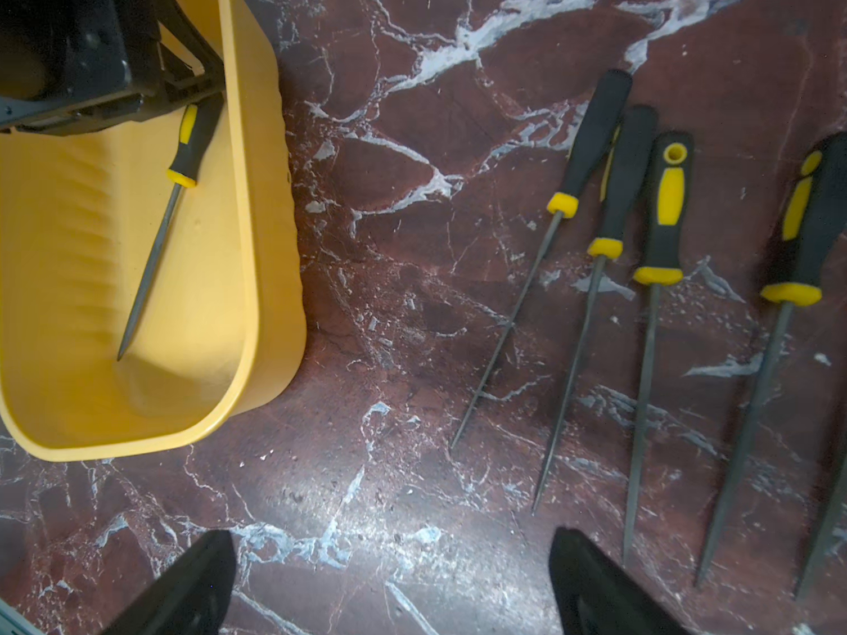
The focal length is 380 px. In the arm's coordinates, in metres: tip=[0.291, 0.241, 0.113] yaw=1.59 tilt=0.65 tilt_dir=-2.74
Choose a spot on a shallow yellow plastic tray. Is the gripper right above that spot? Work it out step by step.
Shallow yellow plastic tray: pixel (267, 234)
Where the gripper would land: (447, 468)
Offset right in the picture ≈ -0.074 m
Offset up in the picture ≈ 0.102 m
Picture right, in the arm's axes = (cos(yaw), sin(yaw)) = (cos(1.59), sin(1.59)) = (-0.019, 1.000)
Picture up, in the arm's axes = (-sin(yaw), cos(yaw)) = (-1.000, -0.019)
Move = offset right · picture right + offset up · picture up = -0.074 · (-0.019, 1.000) + 0.102 · (-1.000, -0.019) = (-0.101, -0.076) m
Goal = tip + move = (0.291, 0.241) + (-0.101, -0.076) = (0.190, 0.165) m
Distance to move = √((-0.101)² + (-0.076)²) = 0.126 m
Lined up (within 0.02 m)? 0.126 ≥ 0.02, so no
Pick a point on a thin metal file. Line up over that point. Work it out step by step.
Thin metal file: pixel (163, 234)
Where the gripper would land: (447, 468)
Offset right in the picture ≈ -0.184 m
Offset up in the picture ≈ 0.130 m
Picture right, in the arm's axes = (cos(yaw), sin(yaw)) = (cos(1.59), sin(1.59)) = (-0.019, 1.000)
Picture up, in the arm's axes = (-sin(yaw), cos(yaw)) = (-1.000, -0.019)
Move = offset right · picture right + offset up · picture up = -0.184 · (-0.019, 1.000) + 0.130 · (-1.000, -0.019) = (-0.127, -0.186) m
Goal = tip + move = (0.291, 0.241) + (-0.127, -0.186) = (0.164, 0.055) m
Distance to move = √((-0.127)² + (-0.186)²) = 0.225 m
Lined up to begin with (within 0.02 m)? 0.225 ≥ 0.02, so no
